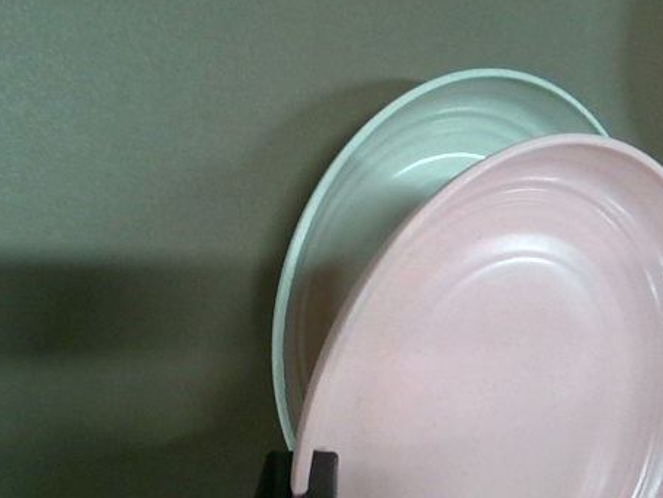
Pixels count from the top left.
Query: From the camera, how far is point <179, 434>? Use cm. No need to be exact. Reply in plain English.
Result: From where the picture was taken, point <179, 434> is about 19 cm away.
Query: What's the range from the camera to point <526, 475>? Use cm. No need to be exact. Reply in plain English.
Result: The distance from the camera to point <526, 475> comes out to 19 cm.
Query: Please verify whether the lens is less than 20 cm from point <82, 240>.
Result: Yes.
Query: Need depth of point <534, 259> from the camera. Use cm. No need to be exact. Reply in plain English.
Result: The camera is separated from point <534, 259> by 18 cm.
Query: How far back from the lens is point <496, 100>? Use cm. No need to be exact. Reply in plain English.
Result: Point <496, 100> sits 23 cm from the camera.
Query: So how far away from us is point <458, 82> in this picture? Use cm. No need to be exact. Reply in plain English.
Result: Measured from the camera, point <458, 82> is 21 cm away.
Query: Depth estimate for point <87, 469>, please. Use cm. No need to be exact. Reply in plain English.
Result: In camera coordinates, point <87, 469> has a depth of 17 cm.
